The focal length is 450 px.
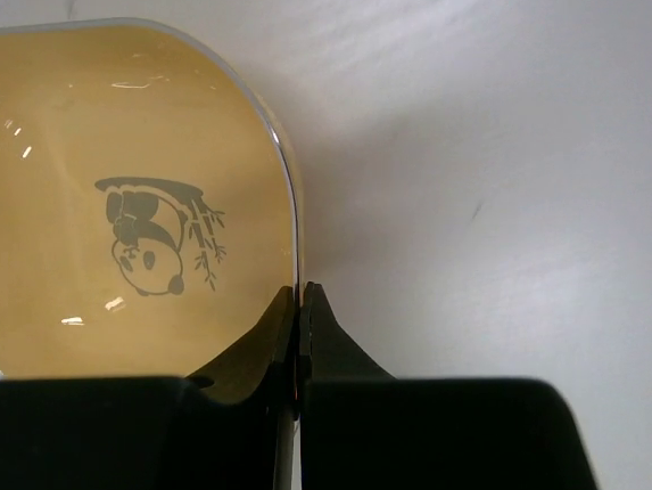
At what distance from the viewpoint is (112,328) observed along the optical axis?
0.188 meters

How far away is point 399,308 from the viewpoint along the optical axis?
18.0 centimetres

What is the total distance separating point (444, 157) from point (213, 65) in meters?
0.088

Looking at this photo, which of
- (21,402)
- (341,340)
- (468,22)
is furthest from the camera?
(468,22)

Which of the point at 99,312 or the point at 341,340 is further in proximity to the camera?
the point at 99,312

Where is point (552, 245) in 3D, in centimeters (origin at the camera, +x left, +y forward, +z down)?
(-8.3, 16.5, 0.0)

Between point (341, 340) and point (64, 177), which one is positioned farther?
point (64, 177)

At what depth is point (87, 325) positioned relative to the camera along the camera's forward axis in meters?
0.188

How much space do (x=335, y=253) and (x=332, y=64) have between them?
70 mm

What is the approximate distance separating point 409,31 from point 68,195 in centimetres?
14.2

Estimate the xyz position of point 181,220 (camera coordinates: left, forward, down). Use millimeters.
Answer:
(55, 171, -9)

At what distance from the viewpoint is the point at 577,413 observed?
7.27 inches

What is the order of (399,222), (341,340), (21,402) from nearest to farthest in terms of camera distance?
(21,402), (341,340), (399,222)

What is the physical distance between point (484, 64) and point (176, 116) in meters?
0.109

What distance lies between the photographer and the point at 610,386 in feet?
0.589

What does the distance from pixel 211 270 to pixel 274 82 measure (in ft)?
0.245

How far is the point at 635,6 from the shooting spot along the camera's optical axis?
140mm

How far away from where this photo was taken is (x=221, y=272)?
17.5cm

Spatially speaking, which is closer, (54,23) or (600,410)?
(54,23)

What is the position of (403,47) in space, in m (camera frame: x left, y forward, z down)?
(-0.026, 0.152, -0.067)

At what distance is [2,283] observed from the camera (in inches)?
6.94

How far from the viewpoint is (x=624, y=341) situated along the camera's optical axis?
0.568 ft

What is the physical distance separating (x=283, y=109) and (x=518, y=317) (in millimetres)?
119
